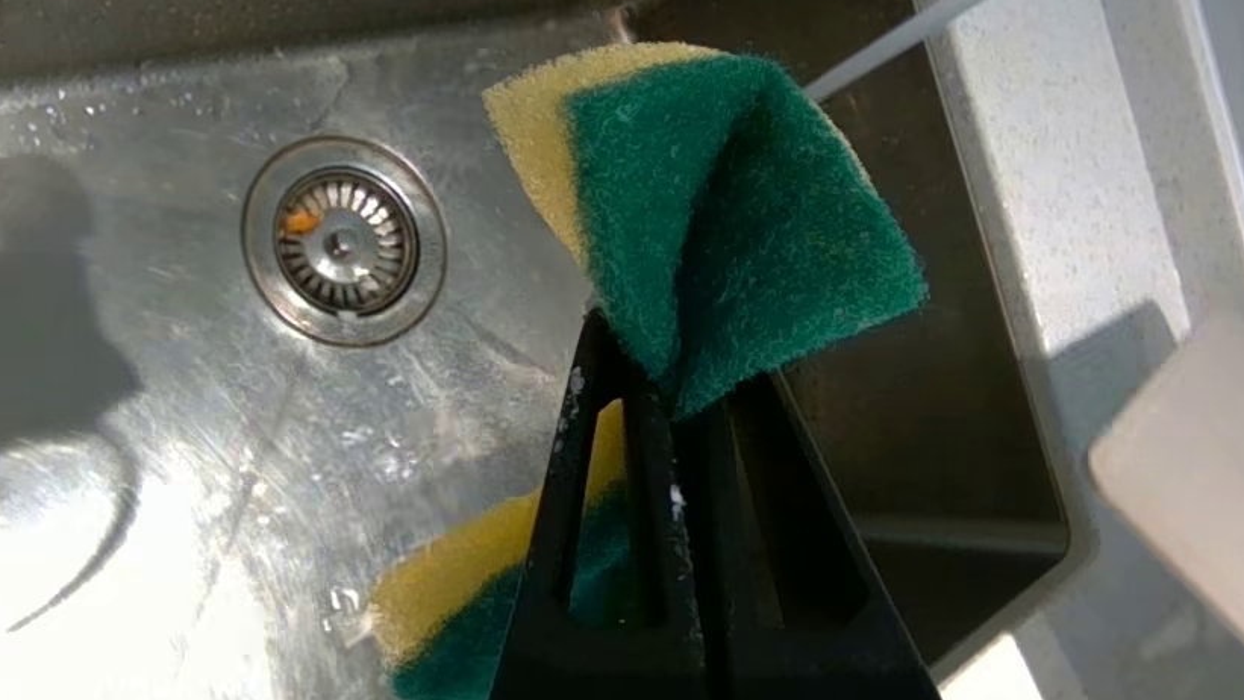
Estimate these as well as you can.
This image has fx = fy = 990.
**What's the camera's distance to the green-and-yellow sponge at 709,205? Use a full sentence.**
The depth of the green-and-yellow sponge at 709,205 is 112 mm.

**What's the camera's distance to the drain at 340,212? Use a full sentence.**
The depth of the drain at 340,212 is 551 mm.

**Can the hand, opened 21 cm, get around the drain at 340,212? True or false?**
True.

